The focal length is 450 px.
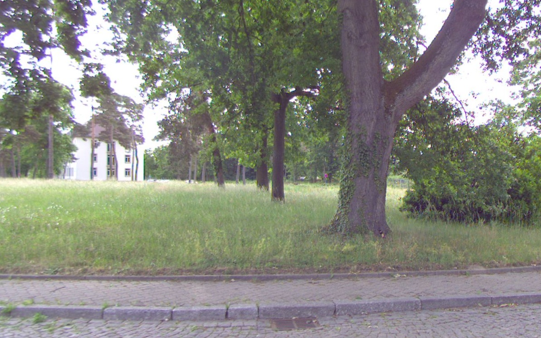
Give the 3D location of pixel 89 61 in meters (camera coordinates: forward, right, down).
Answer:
(8.11, -3.08, -1.76)

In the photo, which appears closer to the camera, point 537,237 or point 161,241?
point 161,241

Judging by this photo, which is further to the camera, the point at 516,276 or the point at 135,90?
the point at 135,90

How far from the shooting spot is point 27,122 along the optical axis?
7352 millimetres

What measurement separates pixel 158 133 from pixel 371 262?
30177 mm

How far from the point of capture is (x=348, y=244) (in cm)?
860

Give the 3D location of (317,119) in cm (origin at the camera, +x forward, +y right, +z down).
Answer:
(1031, 111, -110)

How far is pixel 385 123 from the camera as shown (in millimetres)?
9705

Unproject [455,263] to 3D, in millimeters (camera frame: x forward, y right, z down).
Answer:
(7469, 3245, 1583)

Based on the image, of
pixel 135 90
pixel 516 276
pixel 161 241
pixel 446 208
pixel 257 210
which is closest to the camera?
pixel 516 276

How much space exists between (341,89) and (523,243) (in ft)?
18.3

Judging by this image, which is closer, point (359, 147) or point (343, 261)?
point (343, 261)

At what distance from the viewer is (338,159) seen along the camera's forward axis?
10427mm

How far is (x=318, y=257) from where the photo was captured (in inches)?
300

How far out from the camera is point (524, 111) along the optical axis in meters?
37.0

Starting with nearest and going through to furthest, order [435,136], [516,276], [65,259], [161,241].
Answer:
[516,276] < [65,259] < [161,241] < [435,136]

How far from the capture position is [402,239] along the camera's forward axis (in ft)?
30.3

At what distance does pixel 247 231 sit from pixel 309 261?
3.22 metres

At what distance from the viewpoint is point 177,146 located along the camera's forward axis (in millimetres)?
35171

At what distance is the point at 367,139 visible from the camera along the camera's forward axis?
969 centimetres

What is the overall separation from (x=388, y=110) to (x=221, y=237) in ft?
14.5

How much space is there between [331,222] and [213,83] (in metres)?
4.85

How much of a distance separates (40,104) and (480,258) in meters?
7.66
